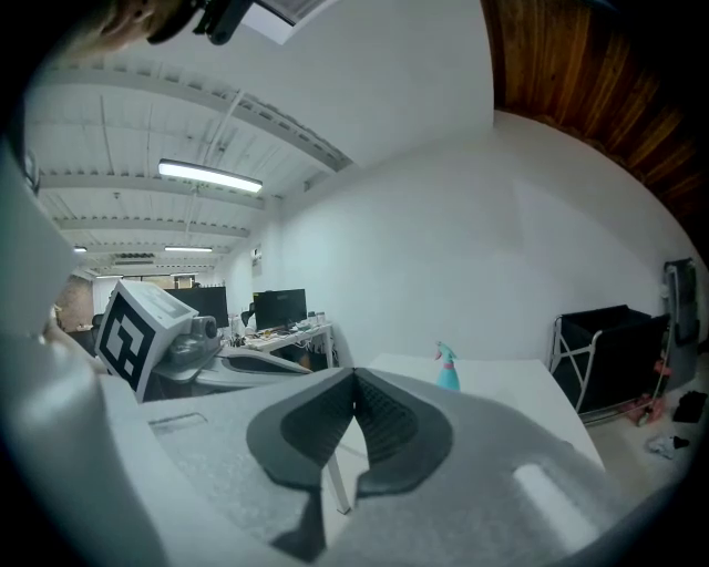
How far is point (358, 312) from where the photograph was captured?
71.80 inches

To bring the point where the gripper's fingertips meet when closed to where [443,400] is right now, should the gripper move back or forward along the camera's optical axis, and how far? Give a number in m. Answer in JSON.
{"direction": "back", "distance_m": 0.039}

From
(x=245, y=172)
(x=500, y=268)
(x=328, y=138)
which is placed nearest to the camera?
(x=500, y=268)

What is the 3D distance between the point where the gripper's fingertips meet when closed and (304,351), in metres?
2.032

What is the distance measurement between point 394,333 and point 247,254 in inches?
141.36

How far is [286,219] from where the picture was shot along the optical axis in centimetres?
254.3

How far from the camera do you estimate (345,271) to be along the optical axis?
6.241ft

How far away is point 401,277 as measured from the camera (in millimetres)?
1531

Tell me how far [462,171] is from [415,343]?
5.328ft

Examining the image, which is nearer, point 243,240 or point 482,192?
point 482,192

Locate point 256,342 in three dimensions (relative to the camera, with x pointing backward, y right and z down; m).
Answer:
(-1.272, -0.864, 0.496)

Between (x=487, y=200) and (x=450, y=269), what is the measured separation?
660 millimetres

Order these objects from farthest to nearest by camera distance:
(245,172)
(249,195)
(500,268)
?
(249,195) > (245,172) > (500,268)

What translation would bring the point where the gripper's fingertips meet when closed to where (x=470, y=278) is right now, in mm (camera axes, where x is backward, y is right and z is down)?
(-1088, 922, -108)

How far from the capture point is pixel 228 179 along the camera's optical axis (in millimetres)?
1336

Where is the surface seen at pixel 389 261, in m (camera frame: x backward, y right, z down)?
(-1.594, 0.318, -0.227)

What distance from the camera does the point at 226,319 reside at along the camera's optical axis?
1.227m

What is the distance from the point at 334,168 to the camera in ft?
6.213

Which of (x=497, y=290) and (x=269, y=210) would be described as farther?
(x=269, y=210)

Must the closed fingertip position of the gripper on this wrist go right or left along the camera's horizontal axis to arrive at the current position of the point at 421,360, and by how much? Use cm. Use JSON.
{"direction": "right", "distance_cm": 33.1}

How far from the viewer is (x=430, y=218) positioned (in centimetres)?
134.7

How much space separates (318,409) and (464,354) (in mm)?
1577

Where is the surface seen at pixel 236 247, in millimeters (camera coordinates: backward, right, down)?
(-3884, -3245, -1022)

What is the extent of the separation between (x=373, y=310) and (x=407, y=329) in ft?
1.279

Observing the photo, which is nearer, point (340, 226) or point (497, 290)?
point (497, 290)

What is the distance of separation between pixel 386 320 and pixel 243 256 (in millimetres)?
3770

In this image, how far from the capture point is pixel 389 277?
160.1 cm
